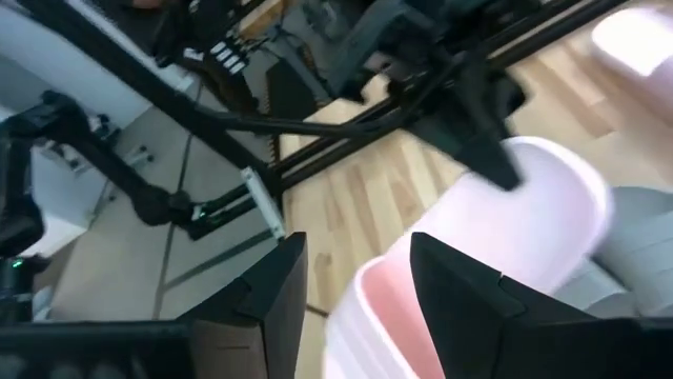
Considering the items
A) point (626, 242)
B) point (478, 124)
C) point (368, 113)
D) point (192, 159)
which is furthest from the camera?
point (192, 159)

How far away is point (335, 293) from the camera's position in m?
0.553

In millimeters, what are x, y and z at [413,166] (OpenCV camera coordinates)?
(140, -36, 599)

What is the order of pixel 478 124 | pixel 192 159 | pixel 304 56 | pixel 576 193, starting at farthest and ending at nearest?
pixel 192 159
pixel 304 56
pixel 478 124
pixel 576 193

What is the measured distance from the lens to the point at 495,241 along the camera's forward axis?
0.191 m

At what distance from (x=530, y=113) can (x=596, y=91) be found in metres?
0.087

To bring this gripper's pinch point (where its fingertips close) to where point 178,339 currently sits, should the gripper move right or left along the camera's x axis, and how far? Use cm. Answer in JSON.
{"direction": "left", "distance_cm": 2.6}

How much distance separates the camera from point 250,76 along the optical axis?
5.915 feet

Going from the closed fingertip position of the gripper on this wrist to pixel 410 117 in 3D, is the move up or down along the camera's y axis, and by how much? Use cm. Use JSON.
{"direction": "up", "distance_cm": 6.0}

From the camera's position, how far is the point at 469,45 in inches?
7.44

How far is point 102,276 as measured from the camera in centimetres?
306.1

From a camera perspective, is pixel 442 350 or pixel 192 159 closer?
pixel 442 350

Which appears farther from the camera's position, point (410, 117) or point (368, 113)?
point (368, 113)

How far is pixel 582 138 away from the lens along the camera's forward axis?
1.513 ft

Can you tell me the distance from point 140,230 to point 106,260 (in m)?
0.462

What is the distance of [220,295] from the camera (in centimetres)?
6.4

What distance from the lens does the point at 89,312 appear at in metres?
2.854

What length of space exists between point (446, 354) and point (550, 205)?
0.129 meters

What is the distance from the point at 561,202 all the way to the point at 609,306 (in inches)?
7.09

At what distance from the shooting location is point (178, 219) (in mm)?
794

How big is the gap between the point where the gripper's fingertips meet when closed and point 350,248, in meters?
0.481

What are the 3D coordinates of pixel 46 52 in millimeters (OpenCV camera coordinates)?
(-3139, -1479, 3694)

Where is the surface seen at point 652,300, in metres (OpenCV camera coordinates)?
(0.247, 0.088, 0.262)

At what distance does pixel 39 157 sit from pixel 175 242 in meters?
1.903

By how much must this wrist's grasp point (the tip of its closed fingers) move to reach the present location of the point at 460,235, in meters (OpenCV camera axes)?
(0.065, 0.010, 0.094)

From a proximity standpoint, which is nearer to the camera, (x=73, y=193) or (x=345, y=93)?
(x=345, y=93)

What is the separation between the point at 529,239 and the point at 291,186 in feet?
1.995
